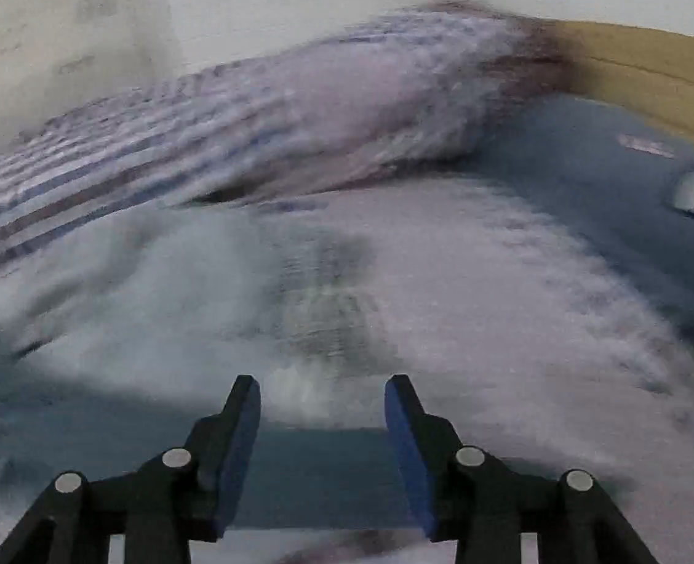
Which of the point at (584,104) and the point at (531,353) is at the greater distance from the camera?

point at (584,104)

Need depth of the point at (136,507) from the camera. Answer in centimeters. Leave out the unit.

5.6

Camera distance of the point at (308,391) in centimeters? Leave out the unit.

27.6

